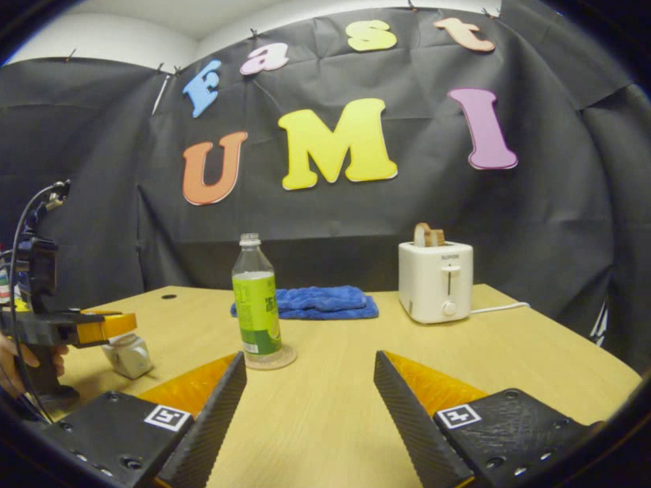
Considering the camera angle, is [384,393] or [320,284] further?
[320,284]

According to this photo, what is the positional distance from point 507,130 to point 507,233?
34.2 centimetres

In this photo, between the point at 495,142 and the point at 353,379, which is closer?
the point at 353,379

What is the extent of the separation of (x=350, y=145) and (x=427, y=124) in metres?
0.25

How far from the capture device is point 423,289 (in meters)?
0.43

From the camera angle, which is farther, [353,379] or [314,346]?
[314,346]

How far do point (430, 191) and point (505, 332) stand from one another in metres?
0.44

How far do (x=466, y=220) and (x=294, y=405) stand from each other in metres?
0.61

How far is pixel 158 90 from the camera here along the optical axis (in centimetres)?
109.0

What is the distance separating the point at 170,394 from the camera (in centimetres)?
7.6

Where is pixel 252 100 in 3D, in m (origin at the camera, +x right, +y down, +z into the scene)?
(-0.292, -0.679, 0.871)

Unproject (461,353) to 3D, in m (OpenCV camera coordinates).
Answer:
(0.204, 0.182, 0.306)

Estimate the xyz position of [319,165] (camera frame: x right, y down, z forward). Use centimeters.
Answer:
(-1.6, -27.2, 74.5)

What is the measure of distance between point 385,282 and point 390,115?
567mm

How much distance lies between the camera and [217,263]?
34.52 inches

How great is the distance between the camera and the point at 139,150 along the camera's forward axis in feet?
3.37

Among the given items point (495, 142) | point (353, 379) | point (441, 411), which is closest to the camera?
point (441, 411)

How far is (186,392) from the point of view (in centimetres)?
8.1

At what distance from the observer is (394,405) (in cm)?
9.5

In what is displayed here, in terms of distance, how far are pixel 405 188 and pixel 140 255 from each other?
1221 mm

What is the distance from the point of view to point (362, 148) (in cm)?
69.8

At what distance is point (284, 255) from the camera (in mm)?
778

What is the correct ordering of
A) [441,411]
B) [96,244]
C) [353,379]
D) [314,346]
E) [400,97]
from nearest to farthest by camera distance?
[441,411] < [353,379] < [314,346] < [400,97] < [96,244]
